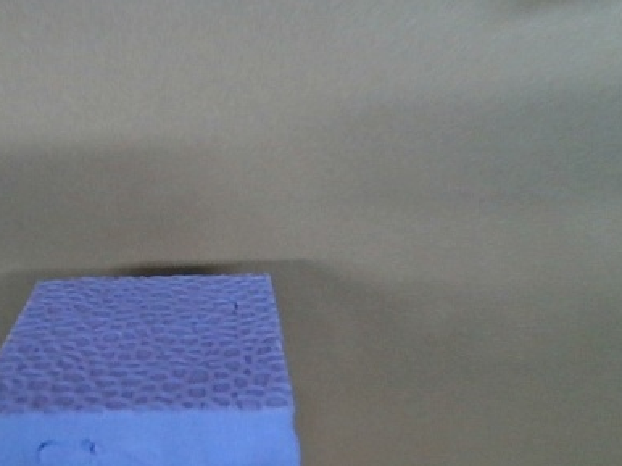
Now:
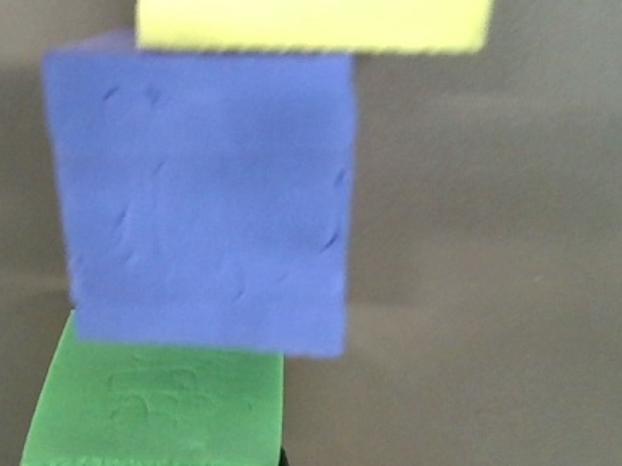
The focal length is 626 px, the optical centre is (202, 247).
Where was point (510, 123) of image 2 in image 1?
[378, 387]
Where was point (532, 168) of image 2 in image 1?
[405, 417]
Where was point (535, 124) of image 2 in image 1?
[399, 386]
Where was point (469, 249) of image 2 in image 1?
out of view
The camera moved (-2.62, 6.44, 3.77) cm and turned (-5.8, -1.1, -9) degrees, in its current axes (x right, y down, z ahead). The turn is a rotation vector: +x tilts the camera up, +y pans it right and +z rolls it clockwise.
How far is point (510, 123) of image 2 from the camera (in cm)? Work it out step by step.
In image 1: (378, 387)
Lens distortion: small
Corrected for the turn = (378, 387) rotated by (5.8, 1.1, 9) degrees = (369, 349)
Shift in y = 349 - 123 = 226 px
Pixels from centre = 349 - 247 = 102 px
Depth = (focal length * move down - pixels from centre * move ahead) / shift = (626 * 6.44 - 102 * 3.77) / 226 = (4031.44 - 384.54) / 226 = 3646.9 / 226 = 16.1 cm
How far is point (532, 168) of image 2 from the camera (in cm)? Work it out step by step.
In image 1: (405, 417)
Lens distortion: small
Corrected for the turn = (405, 417) rotated by (5.8, 1.1, 9) degrees = (389, 381)
Shift in y = 381 - 168 = 213 px
Pixels from centre = 381 - 247 = 134 px
Depth = (focal length * move down - pixels from centre * move ahead) / shift = (626 * 6.44 - 134 * 3.77) / 213 = (4031.44 - 505.18) / 213 = 3526.26 / 213 = 16.6 cm
